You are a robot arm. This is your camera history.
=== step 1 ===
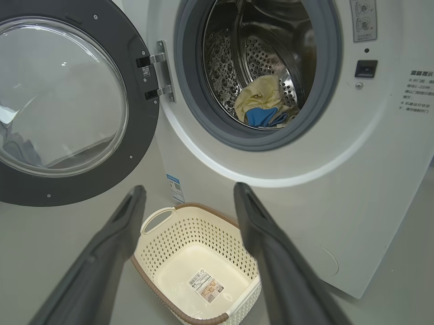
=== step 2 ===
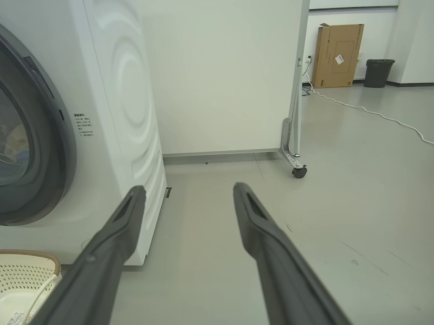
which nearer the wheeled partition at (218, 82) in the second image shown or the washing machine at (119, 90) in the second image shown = washing machine
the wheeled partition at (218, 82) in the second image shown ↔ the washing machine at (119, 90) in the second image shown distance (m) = 0.610
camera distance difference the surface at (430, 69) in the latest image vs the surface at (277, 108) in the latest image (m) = 1.796
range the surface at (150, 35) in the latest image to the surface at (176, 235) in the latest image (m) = 0.797
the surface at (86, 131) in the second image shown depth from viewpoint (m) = 0.405
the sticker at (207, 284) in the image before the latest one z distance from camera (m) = 0.531
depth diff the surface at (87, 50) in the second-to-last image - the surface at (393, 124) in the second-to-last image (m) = 0.077
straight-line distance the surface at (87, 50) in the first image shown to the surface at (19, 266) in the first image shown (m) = 0.690
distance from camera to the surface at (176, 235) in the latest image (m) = 0.746
